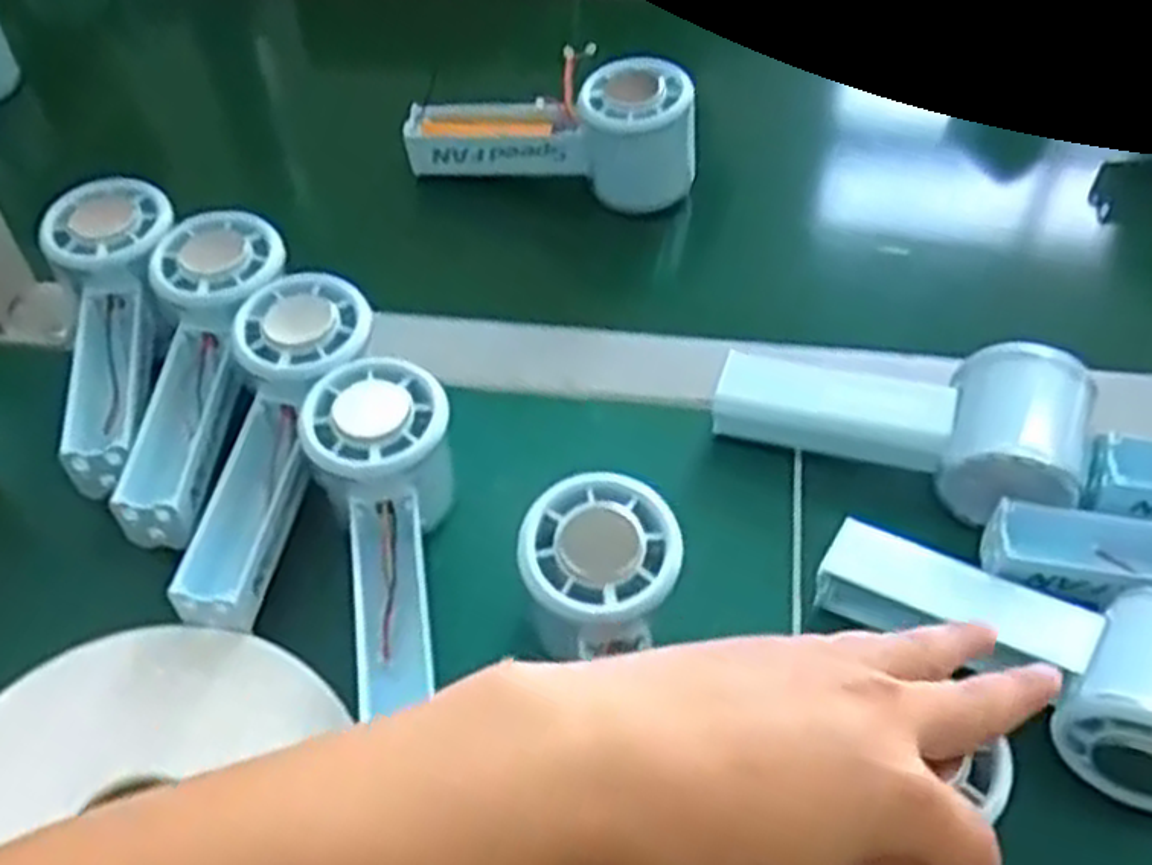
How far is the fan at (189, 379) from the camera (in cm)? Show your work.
Opposite edges: (236, 209), (124, 536)
Physical size ≈ 14.7 cm
Apparent size = √((236 − 124)² + (536 − 209)²) = 346 px
Focal length ≈ 1120 px
Distance = focal length × physical size / apparent size = 1120 × 14.7 / 346 = 47.6 cm
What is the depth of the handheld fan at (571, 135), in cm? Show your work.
Opposite edges: (409, 109), (696, 161)
Physical size ≈ 15.5 cm
Apparent size = √((696 − 409)² + (161 − 109)²) = 292 px
Distance = focal length × physical size / apparent size = 1120 × 15.5 / 292 = 59.5 cm
